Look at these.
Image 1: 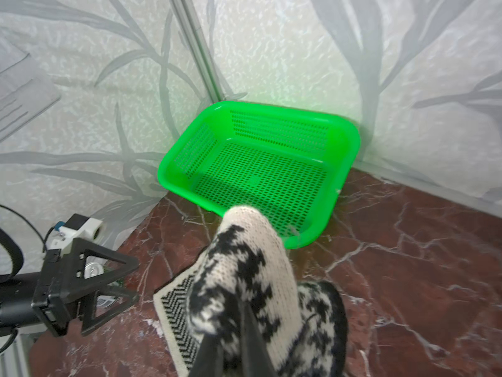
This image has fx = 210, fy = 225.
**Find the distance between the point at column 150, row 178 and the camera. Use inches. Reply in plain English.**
The depth is 21.6 in.

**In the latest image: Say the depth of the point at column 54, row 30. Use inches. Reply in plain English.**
About 12.5 in.

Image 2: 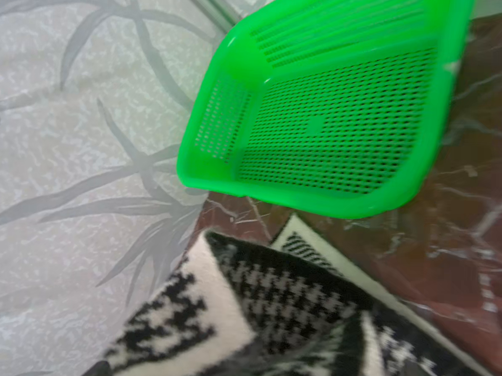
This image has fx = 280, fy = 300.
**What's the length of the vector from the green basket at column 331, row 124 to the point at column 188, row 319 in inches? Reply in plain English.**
12.4 in or so.

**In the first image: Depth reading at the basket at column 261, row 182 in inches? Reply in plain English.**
About 19.5 in.

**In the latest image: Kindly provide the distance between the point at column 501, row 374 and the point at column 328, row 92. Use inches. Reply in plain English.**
About 13.5 in.

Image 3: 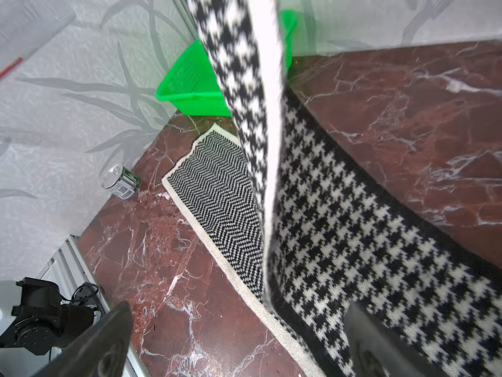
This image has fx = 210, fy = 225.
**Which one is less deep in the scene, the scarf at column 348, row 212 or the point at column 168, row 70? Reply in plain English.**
The scarf at column 348, row 212, I think.

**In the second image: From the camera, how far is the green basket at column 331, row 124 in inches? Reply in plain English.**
Close to 15.2 in.

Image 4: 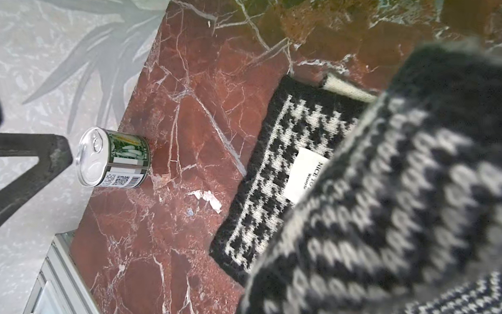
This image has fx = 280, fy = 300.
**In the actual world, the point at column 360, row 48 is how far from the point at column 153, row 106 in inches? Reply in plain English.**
Just about 11.4 in.

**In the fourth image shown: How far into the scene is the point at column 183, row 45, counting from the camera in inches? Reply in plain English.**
Roughly 15.4 in.

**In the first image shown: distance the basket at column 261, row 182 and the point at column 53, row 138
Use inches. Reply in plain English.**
They're about 16.6 in apart.

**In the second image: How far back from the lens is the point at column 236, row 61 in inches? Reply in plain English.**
Roughly 19.6 in from the viewpoint.

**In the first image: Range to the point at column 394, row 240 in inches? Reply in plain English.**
The camera is 14.9 in from the point at column 394, row 240.

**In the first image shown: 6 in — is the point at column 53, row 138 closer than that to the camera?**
nope

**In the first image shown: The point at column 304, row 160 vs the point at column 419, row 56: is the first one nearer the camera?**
nope

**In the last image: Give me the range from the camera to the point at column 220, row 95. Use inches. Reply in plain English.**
About 13.5 in from the camera.

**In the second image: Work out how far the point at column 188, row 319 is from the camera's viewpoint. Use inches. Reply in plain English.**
The depth is 5.6 in.

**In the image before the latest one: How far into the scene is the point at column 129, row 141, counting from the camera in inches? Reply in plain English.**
About 25.8 in from the camera.

